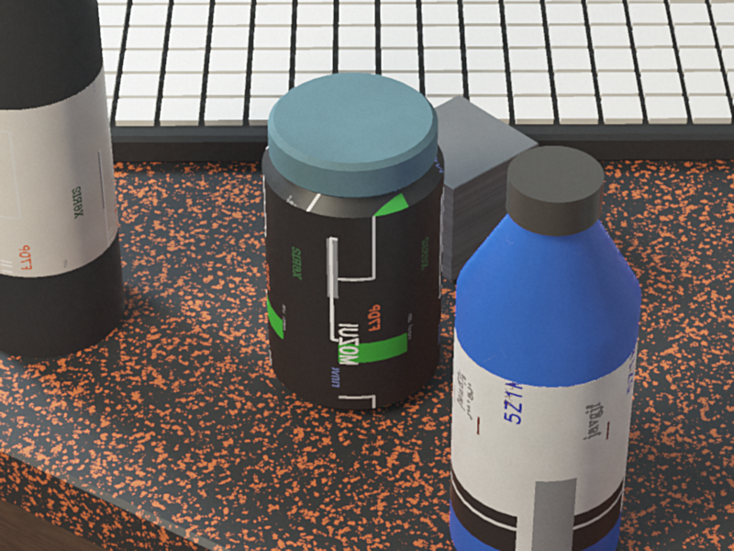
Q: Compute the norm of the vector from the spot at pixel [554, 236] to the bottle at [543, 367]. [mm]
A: 43mm
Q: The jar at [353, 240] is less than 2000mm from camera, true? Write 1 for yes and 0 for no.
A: 1
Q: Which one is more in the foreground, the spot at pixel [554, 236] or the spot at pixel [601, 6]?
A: the spot at pixel [554, 236]
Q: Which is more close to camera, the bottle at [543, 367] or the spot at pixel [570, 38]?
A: the bottle at [543, 367]
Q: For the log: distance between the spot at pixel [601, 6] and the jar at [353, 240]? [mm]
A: 294mm
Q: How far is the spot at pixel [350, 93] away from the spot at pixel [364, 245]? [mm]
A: 57mm
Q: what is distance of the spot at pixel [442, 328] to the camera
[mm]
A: 886mm
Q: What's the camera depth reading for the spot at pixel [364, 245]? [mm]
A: 792mm
